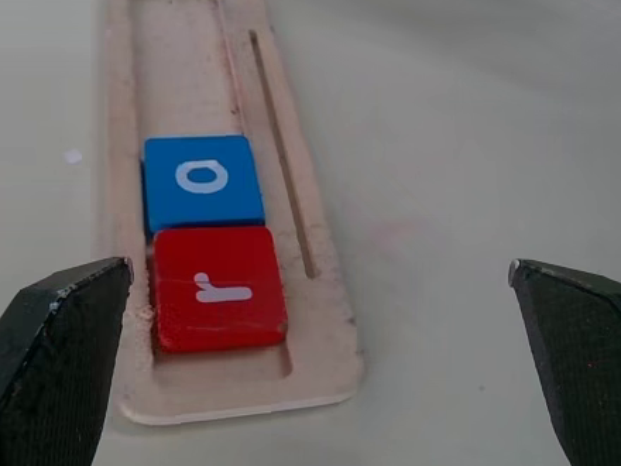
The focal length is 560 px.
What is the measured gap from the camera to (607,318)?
3.03 inches

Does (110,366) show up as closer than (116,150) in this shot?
Yes

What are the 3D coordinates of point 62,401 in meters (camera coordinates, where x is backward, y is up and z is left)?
(-0.068, -0.022, 0.032)

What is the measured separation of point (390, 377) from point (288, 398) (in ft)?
0.088

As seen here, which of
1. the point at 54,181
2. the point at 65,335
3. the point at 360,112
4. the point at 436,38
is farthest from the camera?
the point at 436,38

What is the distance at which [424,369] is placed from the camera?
14.1cm

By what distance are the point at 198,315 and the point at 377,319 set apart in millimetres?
47

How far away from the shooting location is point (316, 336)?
0.138 metres

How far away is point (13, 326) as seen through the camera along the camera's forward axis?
66 millimetres

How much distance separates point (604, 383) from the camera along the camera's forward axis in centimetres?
7.7

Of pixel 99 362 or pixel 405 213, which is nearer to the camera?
pixel 99 362

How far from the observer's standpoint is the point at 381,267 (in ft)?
0.513

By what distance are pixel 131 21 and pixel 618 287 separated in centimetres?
18.0

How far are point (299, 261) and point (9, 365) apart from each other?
0.097m

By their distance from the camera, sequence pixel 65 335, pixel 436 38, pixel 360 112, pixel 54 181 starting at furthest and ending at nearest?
pixel 436 38, pixel 360 112, pixel 54 181, pixel 65 335

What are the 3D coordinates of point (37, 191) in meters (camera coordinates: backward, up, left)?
(-0.150, 0.012, 0.077)

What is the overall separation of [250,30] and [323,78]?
3.5 centimetres

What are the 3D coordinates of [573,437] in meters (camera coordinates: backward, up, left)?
(-0.084, -0.030, -0.039)

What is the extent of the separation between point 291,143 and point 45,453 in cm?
12.9

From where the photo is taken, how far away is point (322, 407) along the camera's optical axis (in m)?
0.133

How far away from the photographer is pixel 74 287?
74 mm

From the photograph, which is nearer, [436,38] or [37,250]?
[37,250]

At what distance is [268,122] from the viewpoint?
18.2 cm
